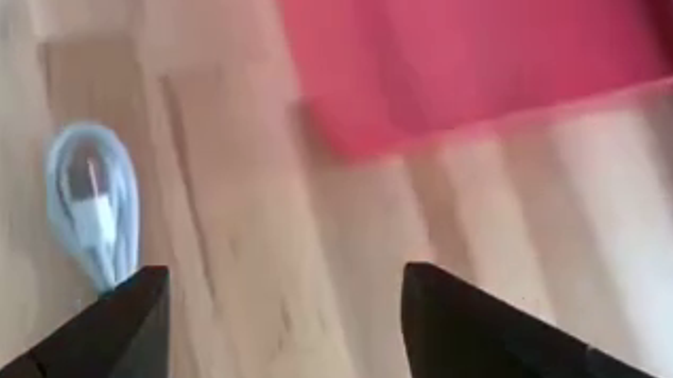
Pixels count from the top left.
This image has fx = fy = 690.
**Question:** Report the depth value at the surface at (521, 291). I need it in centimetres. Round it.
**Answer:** 30

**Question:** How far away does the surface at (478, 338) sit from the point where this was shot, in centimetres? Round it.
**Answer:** 8

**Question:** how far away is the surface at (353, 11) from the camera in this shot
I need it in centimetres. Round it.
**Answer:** 30

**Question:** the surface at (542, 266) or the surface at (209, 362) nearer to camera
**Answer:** surface at (209, 362)

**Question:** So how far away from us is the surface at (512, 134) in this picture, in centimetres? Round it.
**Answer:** 31

